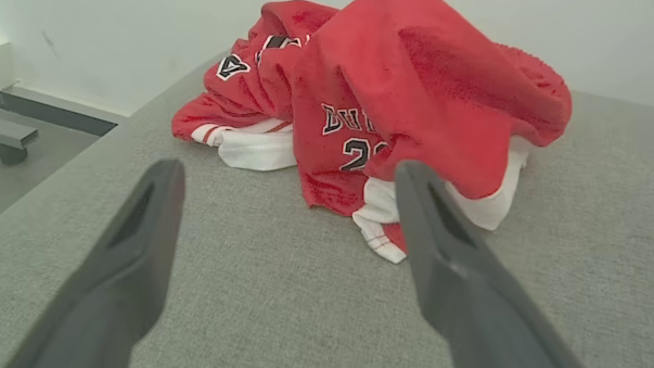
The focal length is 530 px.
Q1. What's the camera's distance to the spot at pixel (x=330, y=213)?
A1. 32.1 centimeters

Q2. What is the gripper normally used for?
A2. It is used for grasping and holding objects.

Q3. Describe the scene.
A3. A crumpled heap of red cloth with white trim and black lettering outlined in white lies on a grey, textured surface. A pale wall is behind it, and two blurry dark gripper fingers reach in from the bottom of the view.

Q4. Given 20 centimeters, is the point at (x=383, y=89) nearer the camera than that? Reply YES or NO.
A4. NO

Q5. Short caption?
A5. Crumpled red fabric on a grey surface

